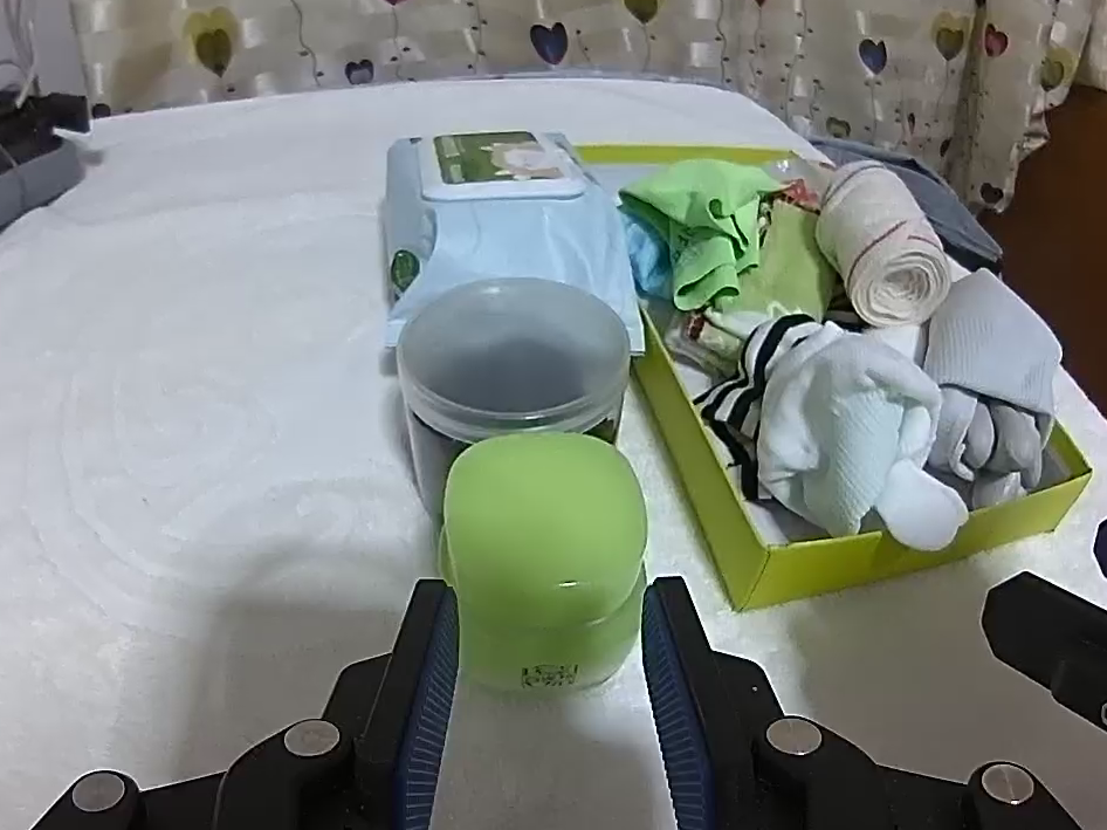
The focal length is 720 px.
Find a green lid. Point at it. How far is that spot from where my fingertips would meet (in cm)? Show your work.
Where the fingertips would meet: pixel (543, 601), depth ≈ 13.1 cm
Green lid: pixel (543, 513), depth ≈ 16.4 cm
Ahead = object depth - fingertip depth = 16.4 - 13.1 = 3.3 cm
Right of the fingertips ≈ 0.0 cm
Down from the fingertips ≈ -1.2 cm
Total distance = √(ahead² + right² + down²) = √(3.3² + 0.0² + (-1.2)²) = 3.5 cm
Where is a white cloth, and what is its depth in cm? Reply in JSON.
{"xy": [881, 242], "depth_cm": 24.9}
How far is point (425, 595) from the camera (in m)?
0.113
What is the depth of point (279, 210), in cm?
39.2
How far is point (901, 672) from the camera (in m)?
0.194
